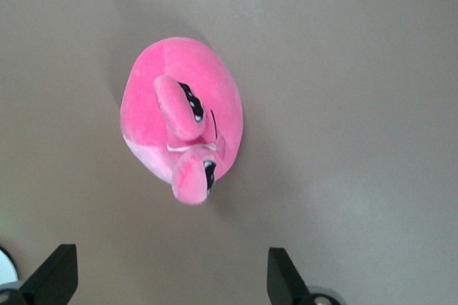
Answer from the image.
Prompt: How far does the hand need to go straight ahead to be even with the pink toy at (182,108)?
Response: 4.5 inches

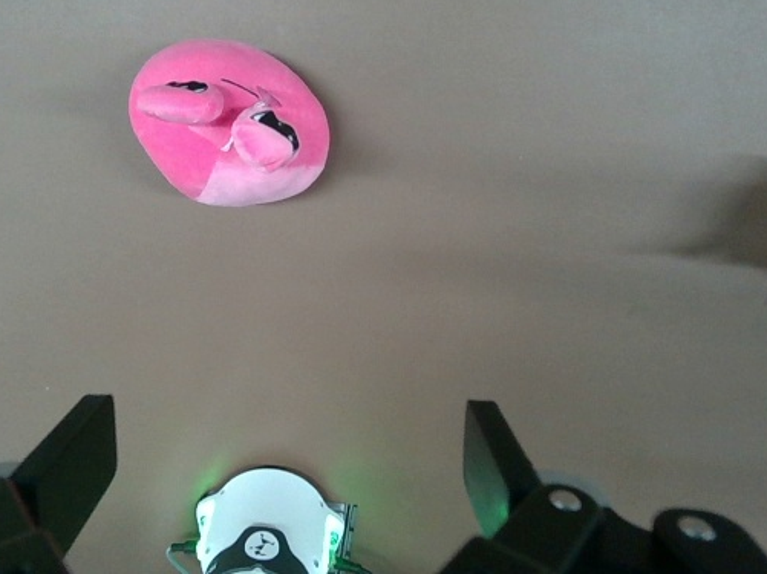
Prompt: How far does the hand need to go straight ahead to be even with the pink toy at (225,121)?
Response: 12.0 inches

